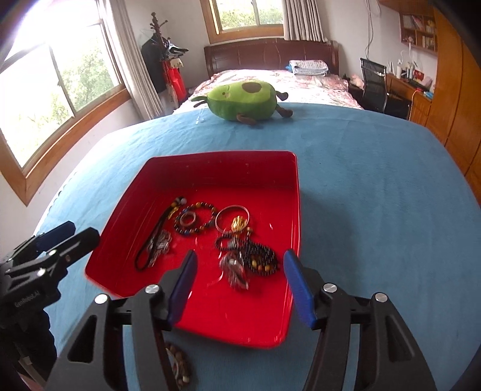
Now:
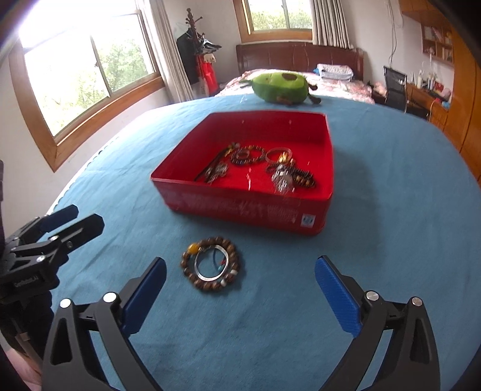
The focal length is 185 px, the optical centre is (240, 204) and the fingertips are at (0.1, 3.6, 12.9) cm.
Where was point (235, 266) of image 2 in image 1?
[186, 373]
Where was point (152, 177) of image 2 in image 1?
[86, 273]
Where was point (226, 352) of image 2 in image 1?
out of view
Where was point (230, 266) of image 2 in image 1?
[181, 372]
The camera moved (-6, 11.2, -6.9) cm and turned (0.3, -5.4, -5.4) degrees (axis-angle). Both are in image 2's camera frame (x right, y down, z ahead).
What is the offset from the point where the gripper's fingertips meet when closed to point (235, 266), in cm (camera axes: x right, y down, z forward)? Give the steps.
Match in image 1: (186, 373)
Lens distortion: too large to triangulate
Estimated depth ≈ 20.4 cm
Right of the camera ≈ -0.6 cm
Down from the camera ≈ 7.0 cm
From the fingertips = (right, down, depth) - fingertips = (-0.6, 7.0, 20.4) - (0.1, 3.6, 12.9) = (-0.7, 3.4, 7.5) cm
Is that point where the fingertips would close? no
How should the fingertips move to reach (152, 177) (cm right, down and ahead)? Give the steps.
Match in image 1: (86, 273)
Lens distortion: too large to triangulate
Estimated depth ≈ 25.7 cm
Right of the camera ≈ -13.4 cm
Down from the camera ≈ -4.2 cm
From the fingertips = (right, down, depth) - fingertips = (-13.4, -4.2, 25.7) - (0.1, 3.6, 12.9) = (-13.5, -7.8, 12.8) cm
Is that point where the fingertips would close? no
